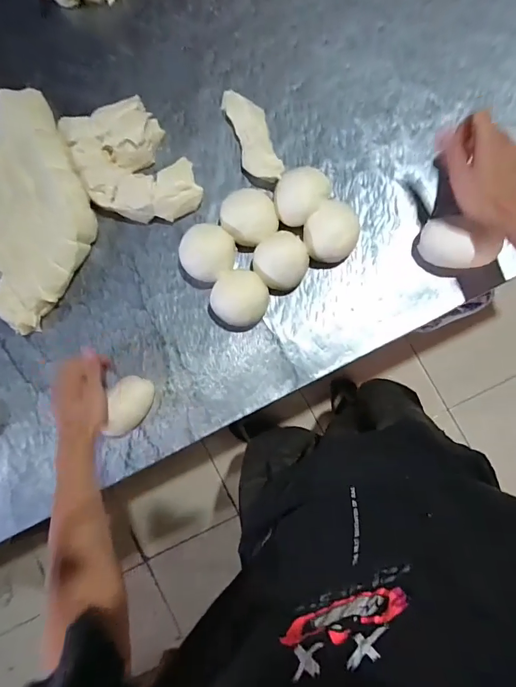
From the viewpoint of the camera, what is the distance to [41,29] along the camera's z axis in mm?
645

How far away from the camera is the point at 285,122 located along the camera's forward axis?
57.7 centimetres

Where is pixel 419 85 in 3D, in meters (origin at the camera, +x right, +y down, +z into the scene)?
(0.222, -0.354, 0.546)

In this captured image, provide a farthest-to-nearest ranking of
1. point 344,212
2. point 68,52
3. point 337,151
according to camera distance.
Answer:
point 68,52, point 337,151, point 344,212

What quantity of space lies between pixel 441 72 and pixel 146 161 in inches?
16.92

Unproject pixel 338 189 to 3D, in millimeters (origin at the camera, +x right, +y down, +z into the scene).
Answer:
(114, -218, 564)

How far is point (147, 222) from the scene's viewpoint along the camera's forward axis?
23.70 inches

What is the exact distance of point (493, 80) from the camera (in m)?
0.53

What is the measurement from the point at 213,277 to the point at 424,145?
13.37 inches

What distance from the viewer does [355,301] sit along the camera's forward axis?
0.56 metres

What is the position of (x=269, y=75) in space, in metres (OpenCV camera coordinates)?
(0.017, -0.391, 0.580)

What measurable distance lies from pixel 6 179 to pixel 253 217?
1.258 ft

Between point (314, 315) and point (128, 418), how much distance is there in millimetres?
307

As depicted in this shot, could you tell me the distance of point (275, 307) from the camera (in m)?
0.57

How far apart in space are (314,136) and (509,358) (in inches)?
39.56

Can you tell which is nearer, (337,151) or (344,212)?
(344,212)

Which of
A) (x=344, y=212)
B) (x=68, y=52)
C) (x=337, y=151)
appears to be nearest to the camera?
(x=344, y=212)

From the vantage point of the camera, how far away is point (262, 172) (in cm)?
55.6

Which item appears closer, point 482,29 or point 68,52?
point 482,29

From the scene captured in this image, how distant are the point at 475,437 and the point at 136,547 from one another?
1.26 metres

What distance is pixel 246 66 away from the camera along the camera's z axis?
0.59 meters

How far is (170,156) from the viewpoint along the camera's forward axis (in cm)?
60.4
